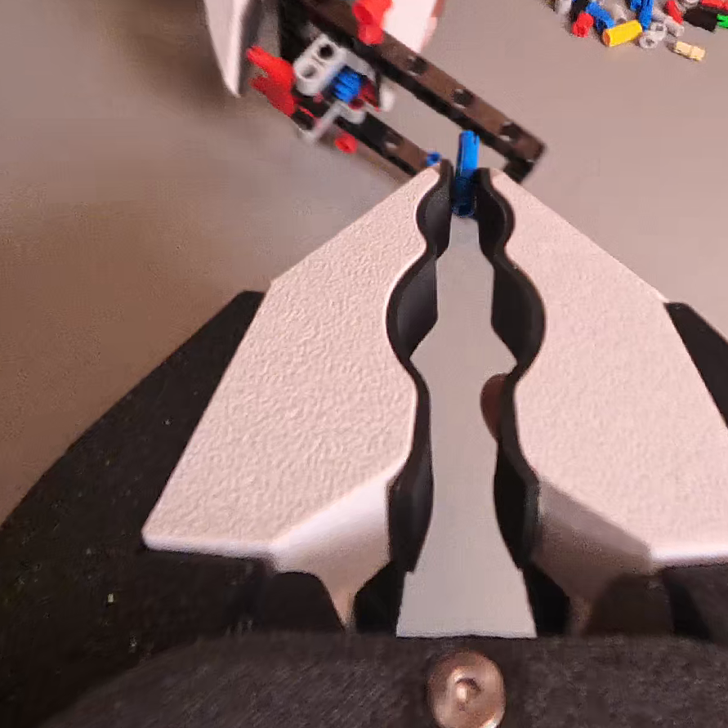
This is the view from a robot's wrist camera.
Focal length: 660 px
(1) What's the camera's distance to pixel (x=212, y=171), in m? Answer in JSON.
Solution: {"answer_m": 0.255}
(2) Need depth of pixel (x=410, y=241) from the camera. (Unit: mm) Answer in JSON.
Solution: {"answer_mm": 105}
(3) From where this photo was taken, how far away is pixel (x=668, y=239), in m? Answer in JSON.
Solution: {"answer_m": 0.221}
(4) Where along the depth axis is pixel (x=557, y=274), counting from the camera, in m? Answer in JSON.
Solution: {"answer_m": 0.095}
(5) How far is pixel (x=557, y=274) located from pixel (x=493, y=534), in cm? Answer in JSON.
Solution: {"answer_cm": 11.9}
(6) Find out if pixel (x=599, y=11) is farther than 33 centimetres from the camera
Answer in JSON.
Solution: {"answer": false}
